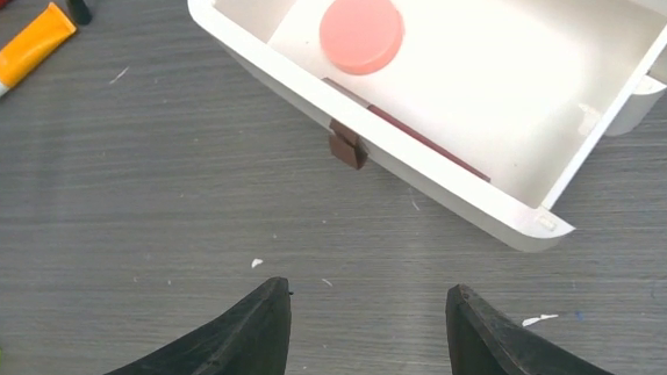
Ignore everything else; how wide is the pink compact (centimetres)? A rough figure will do. Leave out the unit.
6

